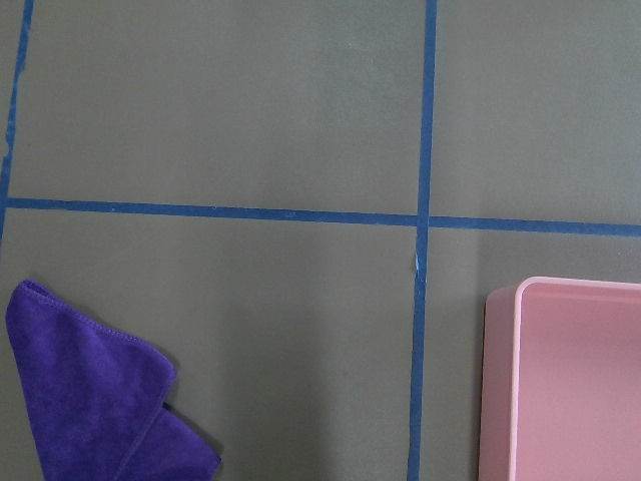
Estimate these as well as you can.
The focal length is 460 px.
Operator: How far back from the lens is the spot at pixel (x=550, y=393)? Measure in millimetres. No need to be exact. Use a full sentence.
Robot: From where the picture was taken, the spot at pixel (x=550, y=393) is about 395 mm away.
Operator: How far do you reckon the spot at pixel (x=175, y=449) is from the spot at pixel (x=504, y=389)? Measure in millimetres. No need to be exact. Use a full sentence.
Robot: The straight-line distance between the spot at pixel (x=175, y=449) and the spot at pixel (x=504, y=389) is 280 mm.
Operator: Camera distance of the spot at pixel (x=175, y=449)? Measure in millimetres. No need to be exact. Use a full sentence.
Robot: The spot at pixel (x=175, y=449) is at a depth of 405 mm.
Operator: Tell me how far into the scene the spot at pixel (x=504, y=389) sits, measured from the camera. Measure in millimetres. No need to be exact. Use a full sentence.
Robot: From where the picture was taken, the spot at pixel (x=504, y=389) is about 326 mm away.
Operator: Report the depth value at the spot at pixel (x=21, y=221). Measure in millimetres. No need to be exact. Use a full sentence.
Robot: The z-distance from the camera to the spot at pixel (x=21, y=221) is 446 mm.
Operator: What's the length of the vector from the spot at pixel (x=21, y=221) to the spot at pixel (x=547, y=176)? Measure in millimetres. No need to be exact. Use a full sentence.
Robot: The direct distance between the spot at pixel (x=21, y=221) and the spot at pixel (x=547, y=176) works out to 495 mm.
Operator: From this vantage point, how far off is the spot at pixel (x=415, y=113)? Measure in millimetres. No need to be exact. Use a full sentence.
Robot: The spot at pixel (x=415, y=113) appears at a camera distance of 429 mm.
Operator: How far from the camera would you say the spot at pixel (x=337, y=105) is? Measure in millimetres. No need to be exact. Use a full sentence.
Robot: The estimated depth of the spot at pixel (x=337, y=105) from the camera is 435 mm.
